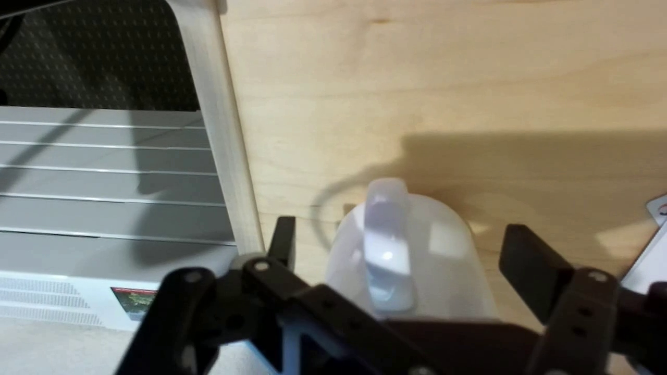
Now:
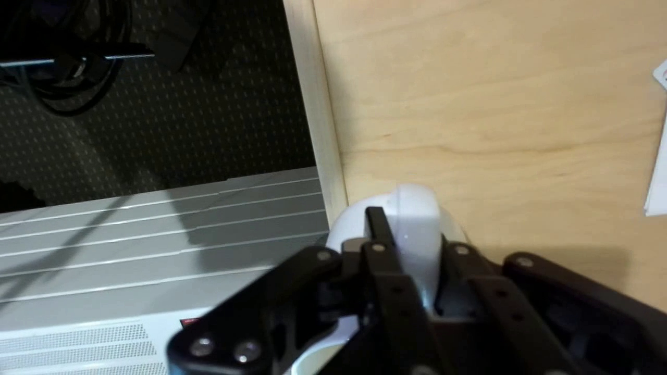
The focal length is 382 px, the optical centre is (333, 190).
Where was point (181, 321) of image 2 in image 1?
[112, 288]
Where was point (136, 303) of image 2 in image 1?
[71, 259]
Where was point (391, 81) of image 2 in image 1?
[325, 156]
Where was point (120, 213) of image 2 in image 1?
[77, 132]
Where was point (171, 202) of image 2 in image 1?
[132, 128]
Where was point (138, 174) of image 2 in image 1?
[106, 80]
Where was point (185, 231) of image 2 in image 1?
[139, 173]
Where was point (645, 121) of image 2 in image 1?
[618, 247]
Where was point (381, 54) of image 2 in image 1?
[314, 125]
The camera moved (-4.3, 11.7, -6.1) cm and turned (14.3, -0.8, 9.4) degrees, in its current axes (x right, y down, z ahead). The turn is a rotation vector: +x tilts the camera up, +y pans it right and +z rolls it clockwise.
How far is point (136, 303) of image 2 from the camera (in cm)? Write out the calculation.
Match in image 1: (71, 259)
Lens distortion: small
With the camera's turn undone = (71, 259) rotated by (-14.3, 0.8, -9.4) degrees = (78, 410)
Disparity in y = 410 - 303 = 107 px
Pixels from centre = 410 - 190 = 220 px
Depth = (focal length * move down - pixels from centre * move ahead) / disparity = (382 * 11.7 - 220 * (-6.1)) / 107 = (4469.4 - (-1342)) / 107 = 5811.4 / 107 = 54.3 cm
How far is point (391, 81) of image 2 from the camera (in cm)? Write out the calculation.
Match in image 1: (325, 156)
Lens distortion: small
With the camera's turn undone = (325, 156) rotated by (-14.3, 0.8, -9.4) degrees = (333, 253)
Disparity in y = 253 - 81 = 172 px
Pixels from centre = 253 - 190 = 63 px
Depth = (focal length * move down - pixels from centre * move ahead) / disparity = (382 * 11.7 - 63 * (-6.1)) / 172 = (4469.4 - (-384.3)) / 172 = 4853.7 / 172 = 28.2 cm
